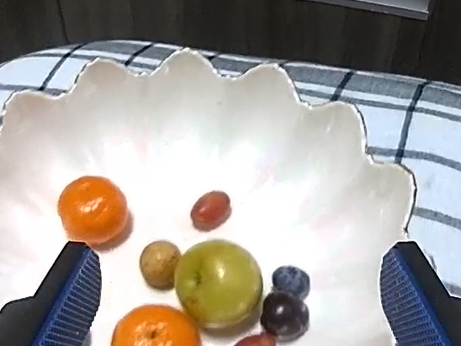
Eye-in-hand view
> 7.3 cm wide hole, the green apple seen at (x=216, y=274) pass or not
(yes/no)
yes
> Does the green apple seen at (x=216, y=274) or the white scalloped bowl seen at (x=183, y=130) sit farther from the camera?
white scalloped bowl
> Depth of the blueberry seen at (x=286, y=279) from the viewer? Measure in centimetres. Just the number.
28.4
